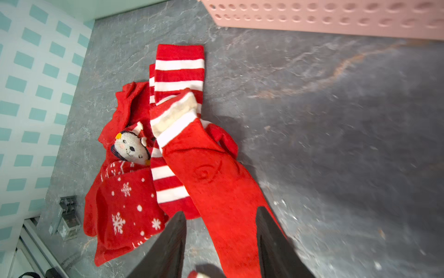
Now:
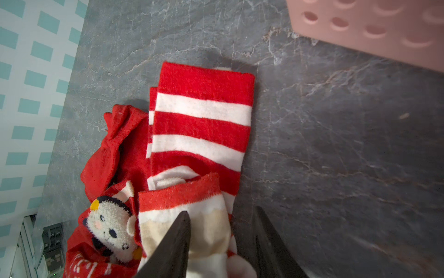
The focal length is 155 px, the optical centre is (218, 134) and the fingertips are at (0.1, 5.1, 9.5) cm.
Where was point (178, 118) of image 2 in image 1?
[167, 72]
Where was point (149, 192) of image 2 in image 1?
[156, 107]
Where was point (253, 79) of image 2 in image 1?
[202, 47]
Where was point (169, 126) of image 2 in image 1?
[163, 77]
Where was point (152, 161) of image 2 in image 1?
[155, 98]
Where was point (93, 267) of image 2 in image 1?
[123, 162]
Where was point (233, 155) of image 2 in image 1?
[198, 83]
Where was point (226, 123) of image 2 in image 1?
[192, 70]
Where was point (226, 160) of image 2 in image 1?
[194, 87]
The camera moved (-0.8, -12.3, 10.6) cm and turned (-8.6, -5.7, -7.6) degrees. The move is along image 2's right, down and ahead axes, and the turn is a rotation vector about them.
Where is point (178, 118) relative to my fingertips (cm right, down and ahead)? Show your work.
In image 1: (167, 72)
Lens distortion: small, but non-square pixels can throw off triangulation
Estimated depth ≈ 12.8 cm
Right of the camera = (x - centre x) * depth / focal length = (178 - 218) * 12.8 / 155 = -3.3 cm
Down from the camera = (y - centre y) * depth / focal length = (118 - 134) * 12.8 / 155 = -1.3 cm
Offset = (right, down, depth) - fingertips = (-3.3, -1.3, 12.8) - (0.1, 5.1, 9.5) = (-3.4, -6.4, 3.3) cm
If I closed now, would that point be between the fingertips? no
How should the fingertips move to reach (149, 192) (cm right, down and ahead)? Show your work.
In image 1: (156, 107)
Lens distortion: small
Without the rotation = (156, 107) rotated by (8.6, 5.7, 7.6) degrees = (177, 76)
Shift in y = 76 - 192 = -116 px
Pixels from centre = 76 - 134 = -58 px
Depth = (focal length * move down - pixels from centre * move ahead) / shift = (155 * (-12.3) - (-58) * 10.6) / (-116) = (-1906.5 - (-614.8)) / (-116) = -1291.7 / (-116) = 11.1 cm
Right of the camera ≈ -5.0 cm
Down from the camera ≈ 3.9 cm
Offset = (right, down, depth) - fingertips = (-5.0, 3.9, 11.1) - (0.1, 5.1, 9.5) = (-5.1, -1.2, 1.6) cm
If I closed now, would that point be between the fingertips? no
